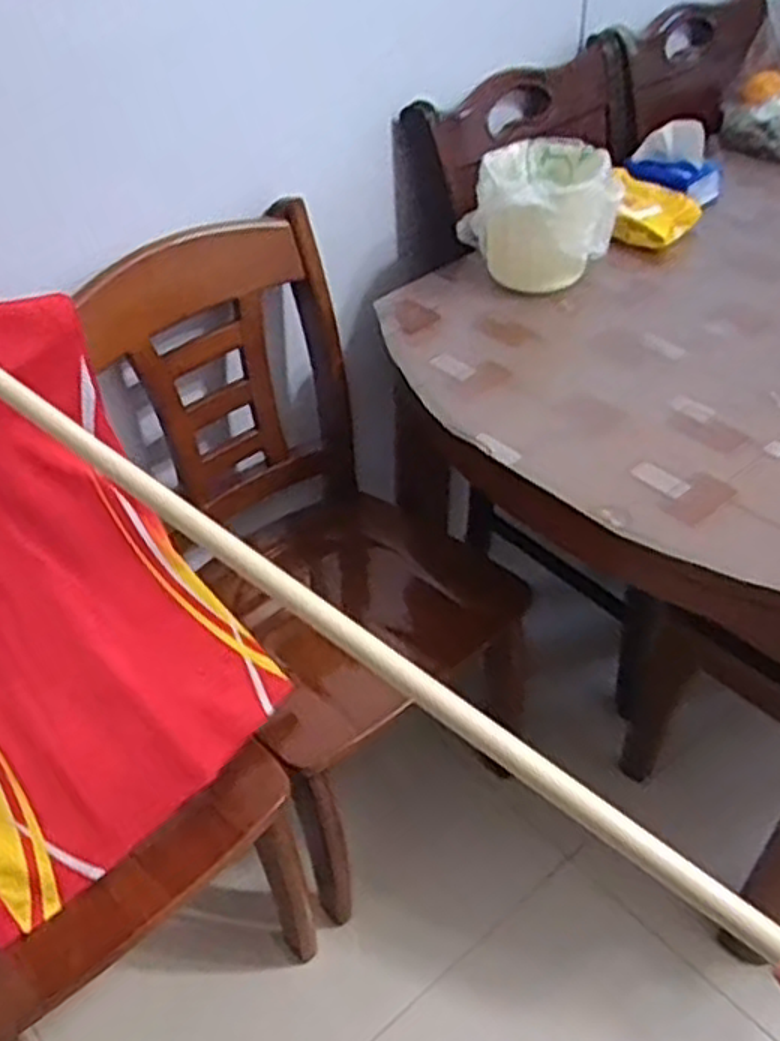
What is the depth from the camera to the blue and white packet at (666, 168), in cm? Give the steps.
Opposite edges: (627, 159), (717, 198)
True span across the view ≈ 14.8 cm
Span in the image = √((717 − 627)² + (198 − 159)²) = 98 px
Focal length ≈ 900 px
Depth = focal length × true span / span in the image = 900 × 14.8 / 98 = 135.9 cm
